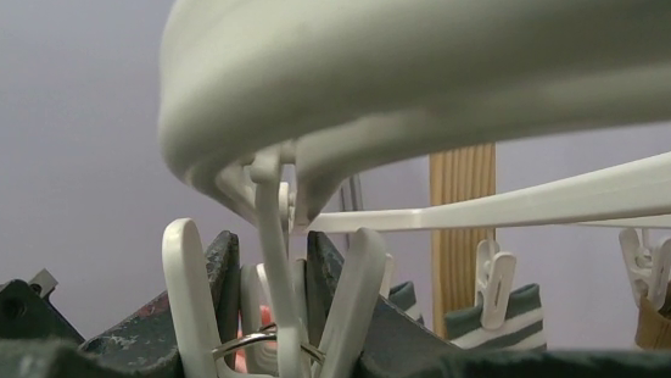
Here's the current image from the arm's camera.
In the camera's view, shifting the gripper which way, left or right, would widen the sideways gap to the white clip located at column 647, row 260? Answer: left
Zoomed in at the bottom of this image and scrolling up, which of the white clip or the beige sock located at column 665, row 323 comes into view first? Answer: the beige sock
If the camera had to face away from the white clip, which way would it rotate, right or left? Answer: left
